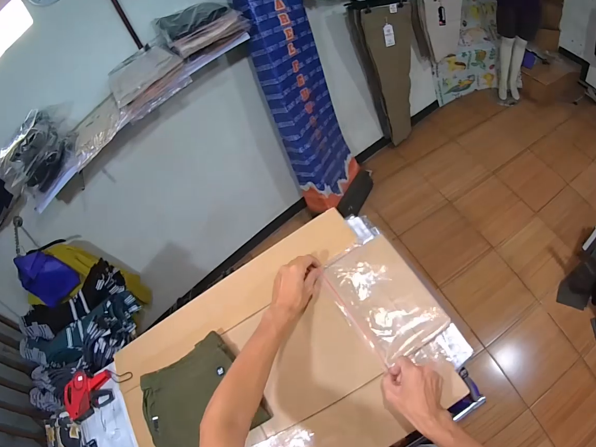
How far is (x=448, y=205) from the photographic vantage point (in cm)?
169.6

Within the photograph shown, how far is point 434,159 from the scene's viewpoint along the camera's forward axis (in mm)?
1857

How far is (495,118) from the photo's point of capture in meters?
1.899

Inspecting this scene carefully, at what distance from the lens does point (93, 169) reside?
1.325 metres

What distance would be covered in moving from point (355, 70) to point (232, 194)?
40.78 inches

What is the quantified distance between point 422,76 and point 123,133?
1.895m

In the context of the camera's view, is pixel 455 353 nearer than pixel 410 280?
Yes

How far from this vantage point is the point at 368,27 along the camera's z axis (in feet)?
4.371

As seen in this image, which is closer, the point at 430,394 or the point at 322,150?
the point at 430,394

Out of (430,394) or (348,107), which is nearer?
(430,394)

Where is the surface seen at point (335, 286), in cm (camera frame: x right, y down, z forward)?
(7.4, 12.5, 62.7)

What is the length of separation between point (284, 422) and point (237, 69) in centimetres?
150.7

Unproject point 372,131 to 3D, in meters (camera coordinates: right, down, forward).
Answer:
(0.467, -0.598, 1.955)

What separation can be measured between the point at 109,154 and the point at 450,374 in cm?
160.8

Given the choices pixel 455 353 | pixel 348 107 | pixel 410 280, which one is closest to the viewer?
pixel 455 353

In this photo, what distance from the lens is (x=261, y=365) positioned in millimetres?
468

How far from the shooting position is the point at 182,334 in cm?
67.3

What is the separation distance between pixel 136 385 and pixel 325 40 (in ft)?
5.858

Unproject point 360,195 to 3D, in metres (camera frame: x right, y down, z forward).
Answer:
(0.373, -0.167, 1.874)

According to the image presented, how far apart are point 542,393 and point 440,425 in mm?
1202

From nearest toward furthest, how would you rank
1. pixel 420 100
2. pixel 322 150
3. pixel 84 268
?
pixel 84 268 → pixel 322 150 → pixel 420 100

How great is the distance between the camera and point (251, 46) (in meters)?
1.222

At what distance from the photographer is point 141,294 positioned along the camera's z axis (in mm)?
1612
